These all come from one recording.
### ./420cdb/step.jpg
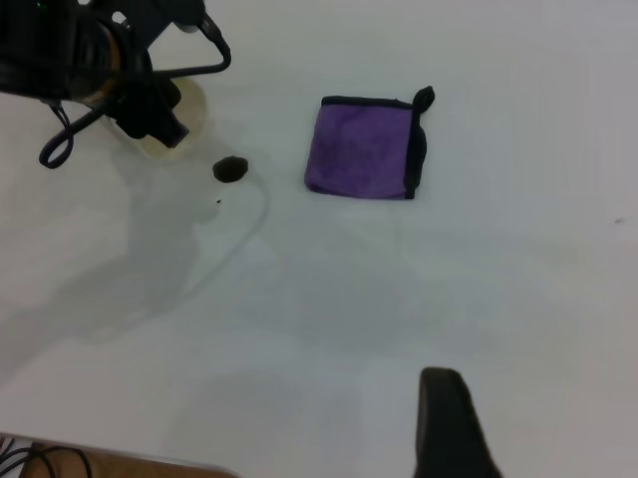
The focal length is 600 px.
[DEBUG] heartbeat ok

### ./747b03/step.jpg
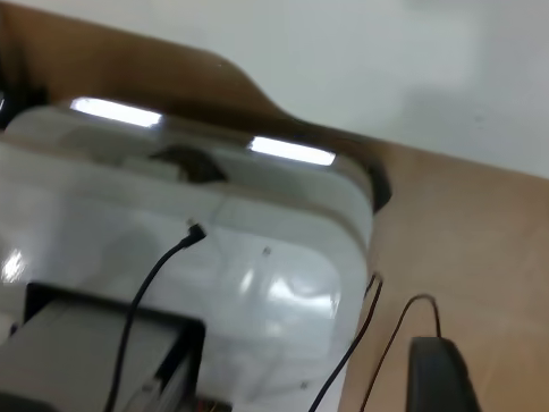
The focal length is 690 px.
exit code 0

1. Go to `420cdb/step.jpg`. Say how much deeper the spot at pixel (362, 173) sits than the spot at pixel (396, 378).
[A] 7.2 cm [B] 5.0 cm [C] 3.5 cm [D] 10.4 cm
D
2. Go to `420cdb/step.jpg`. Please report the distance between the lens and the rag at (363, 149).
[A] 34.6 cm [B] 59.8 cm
B
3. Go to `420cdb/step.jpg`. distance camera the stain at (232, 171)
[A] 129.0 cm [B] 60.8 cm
B
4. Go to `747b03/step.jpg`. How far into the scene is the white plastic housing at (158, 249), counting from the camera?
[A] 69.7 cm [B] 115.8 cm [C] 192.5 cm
A
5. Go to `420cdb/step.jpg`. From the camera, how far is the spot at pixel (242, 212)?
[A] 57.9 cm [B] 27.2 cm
A
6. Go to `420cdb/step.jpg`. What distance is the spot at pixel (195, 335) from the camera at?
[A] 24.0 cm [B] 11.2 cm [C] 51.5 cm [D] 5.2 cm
C
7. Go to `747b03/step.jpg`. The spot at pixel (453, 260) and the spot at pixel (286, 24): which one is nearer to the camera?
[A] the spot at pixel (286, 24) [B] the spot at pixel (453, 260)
A
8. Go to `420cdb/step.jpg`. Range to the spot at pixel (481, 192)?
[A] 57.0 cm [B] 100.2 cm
A
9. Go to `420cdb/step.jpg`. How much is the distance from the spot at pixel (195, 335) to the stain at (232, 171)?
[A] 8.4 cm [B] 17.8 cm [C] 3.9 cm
B
